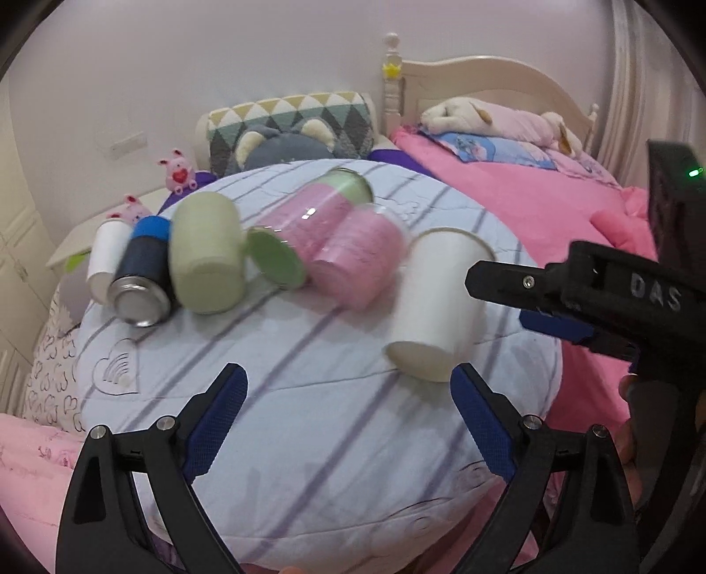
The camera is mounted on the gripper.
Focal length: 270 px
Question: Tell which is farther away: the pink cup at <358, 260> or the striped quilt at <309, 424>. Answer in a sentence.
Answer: The pink cup, it's more distant.

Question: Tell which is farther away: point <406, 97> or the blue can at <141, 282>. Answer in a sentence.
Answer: Point <406, 97>, it's more distant.

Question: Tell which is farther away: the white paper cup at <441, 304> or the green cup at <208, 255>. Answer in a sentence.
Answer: The green cup, it's more distant.

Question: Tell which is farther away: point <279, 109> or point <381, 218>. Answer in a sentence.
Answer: Point <279, 109>, it's more distant.

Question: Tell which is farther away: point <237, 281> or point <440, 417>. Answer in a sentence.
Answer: Point <237, 281>, it's more distant.

